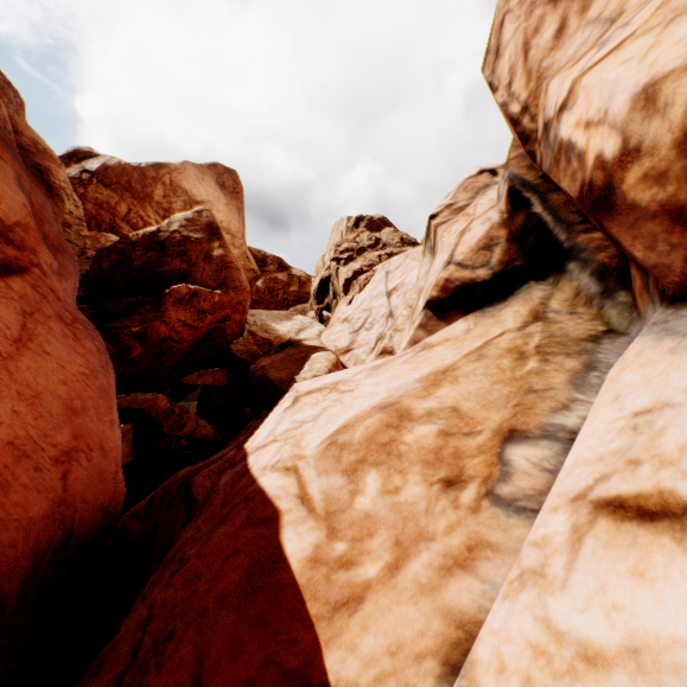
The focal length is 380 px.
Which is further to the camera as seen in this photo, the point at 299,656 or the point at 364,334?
the point at 364,334

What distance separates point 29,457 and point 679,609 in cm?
868

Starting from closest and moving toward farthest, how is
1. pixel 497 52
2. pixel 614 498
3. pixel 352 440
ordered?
pixel 614 498 < pixel 352 440 < pixel 497 52

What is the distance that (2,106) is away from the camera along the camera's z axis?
2284cm

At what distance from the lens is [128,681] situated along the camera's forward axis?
455cm

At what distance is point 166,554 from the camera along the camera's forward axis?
6.59 metres

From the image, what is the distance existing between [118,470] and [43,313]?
4191 mm

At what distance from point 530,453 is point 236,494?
13.8ft

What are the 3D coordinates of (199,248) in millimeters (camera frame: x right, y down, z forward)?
(-9968, -6634, 26651)

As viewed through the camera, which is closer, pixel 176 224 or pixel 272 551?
pixel 272 551

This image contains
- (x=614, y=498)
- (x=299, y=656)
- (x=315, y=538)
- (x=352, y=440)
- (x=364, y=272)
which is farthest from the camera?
(x=364, y=272)

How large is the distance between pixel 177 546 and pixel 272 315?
94.4 feet

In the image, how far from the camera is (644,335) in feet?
12.2

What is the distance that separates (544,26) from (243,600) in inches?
387

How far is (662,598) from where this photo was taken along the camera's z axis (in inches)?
85.5

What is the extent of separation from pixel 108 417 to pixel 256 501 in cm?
684

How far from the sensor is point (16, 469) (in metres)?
6.38

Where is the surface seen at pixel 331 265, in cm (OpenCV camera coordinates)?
(-100, -690, 3332)

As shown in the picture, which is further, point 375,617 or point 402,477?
point 402,477

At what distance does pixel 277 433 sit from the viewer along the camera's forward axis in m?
6.85

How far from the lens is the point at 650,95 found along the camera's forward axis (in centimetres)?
333

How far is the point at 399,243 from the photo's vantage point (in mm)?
34526

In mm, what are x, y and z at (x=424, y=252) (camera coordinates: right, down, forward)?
(2565, -2898, 11924)
